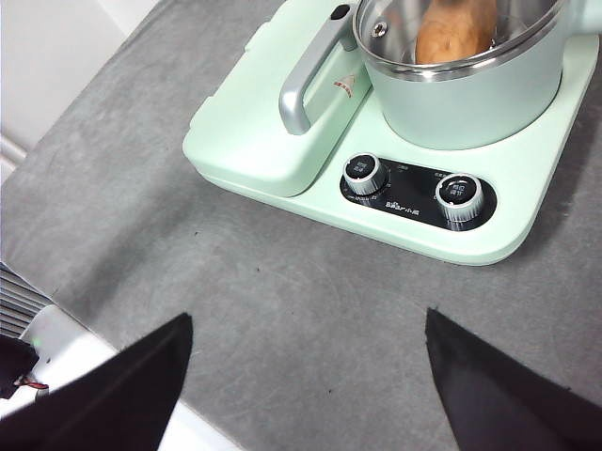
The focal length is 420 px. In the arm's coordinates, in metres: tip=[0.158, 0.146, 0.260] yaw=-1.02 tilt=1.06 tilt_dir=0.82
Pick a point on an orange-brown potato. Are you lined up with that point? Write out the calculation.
Orange-brown potato: pixel (458, 27)
Spot straight below the gripper: (456, 449)
Gap right in the picture ≈ 0.077 m
Gap up in the picture ≈ 0.261 m
Picture right, in the arm's axes = (cos(yaw), sin(yaw)) = (cos(-1.02), sin(-1.02)) = (0.523, -0.852)
Picture up, in the arm's axes = (-sin(yaw), cos(yaw)) = (0.852, 0.523)
Move = gap right · picture right + gap up · picture up = 0.077 · (0.523, -0.852) + 0.261 · (0.852, 0.523) = (0.263, 0.071) m
Goal = tip + move = (0.158, 0.146) + (0.263, 0.071) = (0.421, 0.217) m
Length of the move = √(0.263² + 0.071²) = 0.272 m
Lined up (within 0.02 m)? 0.272 ≥ 0.02, so no
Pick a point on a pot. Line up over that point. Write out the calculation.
Pot: pixel (471, 102)
Spot straight below the gripper: (456, 449)
Gap right in the picture ≈ 0.071 m
Gap up in the picture ≈ 0.207 m
Picture right, in the arm's axes = (cos(yaw), sin(yaw)) = (cos(-1.02), sin(-1.02)) = (0.523, -0.852)
Picture up, in the arm's axes = (-sin(yaw), cos(yaw)) = (0.852, 0.523)
Move = gap right · picture right + gap up · picture up = 0.071 · (0.523, -0.852) + 0.207 · (0.852, 0.523) = (0.213, 0.048) m
Goal = tip + move = (0.158, 0.146) + (0.213, 0.048) = (0.371, 0.194) m
Length of the move = √(0.213² + 0.048²) = 0.218 m
Lined up to begin with (within 0.02 m)? 0.218 ≥ 0.02, so no
